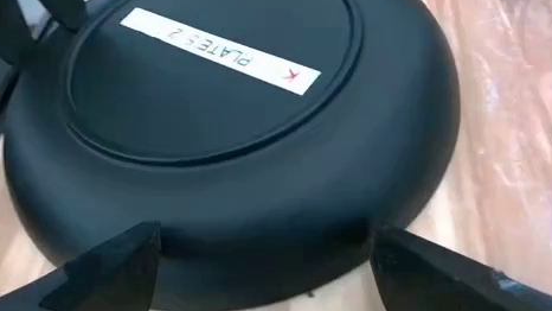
Q1. Determine whether the gripper is lined up with the plate seen at (239, 106) to a tolerance of 0.8 inches.
A. No
B. Yes
A1. A

Q2. How deep is the plate seen at (239, 106) relative to the fingertips, in the gripper's pointing direction?
A. 0.6 inches
B. 1.1 inches
A2. B

